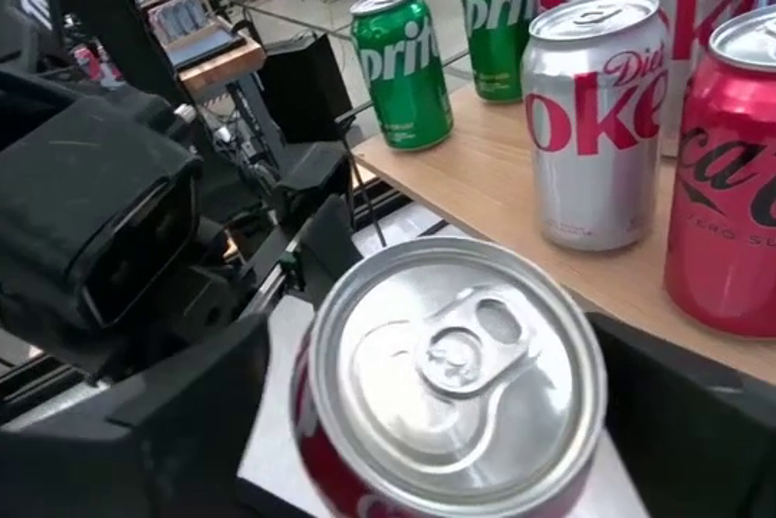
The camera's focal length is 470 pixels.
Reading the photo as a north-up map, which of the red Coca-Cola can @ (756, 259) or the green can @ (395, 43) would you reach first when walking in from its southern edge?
the red Coca-Cola can
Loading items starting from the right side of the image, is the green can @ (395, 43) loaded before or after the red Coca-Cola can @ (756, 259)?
after
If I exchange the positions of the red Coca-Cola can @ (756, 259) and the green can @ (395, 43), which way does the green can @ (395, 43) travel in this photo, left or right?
right
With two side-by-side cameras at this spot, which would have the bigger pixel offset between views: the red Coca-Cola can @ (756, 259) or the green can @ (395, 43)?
the red Coca-Cola can
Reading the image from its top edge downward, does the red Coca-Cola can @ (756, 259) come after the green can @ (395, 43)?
yes
